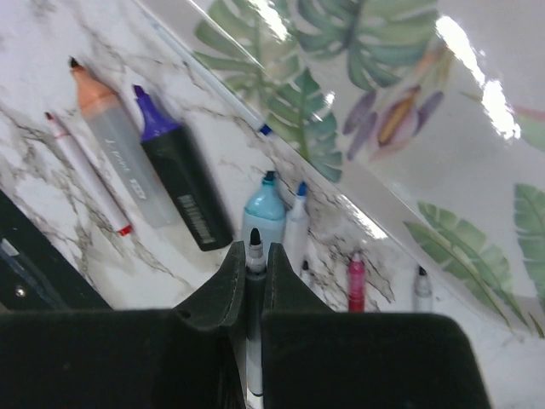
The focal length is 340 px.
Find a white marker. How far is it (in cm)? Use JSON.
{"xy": [69, 145], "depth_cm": 20.6}
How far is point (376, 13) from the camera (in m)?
0.13
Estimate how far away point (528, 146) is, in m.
0.14
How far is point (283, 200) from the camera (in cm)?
18.5
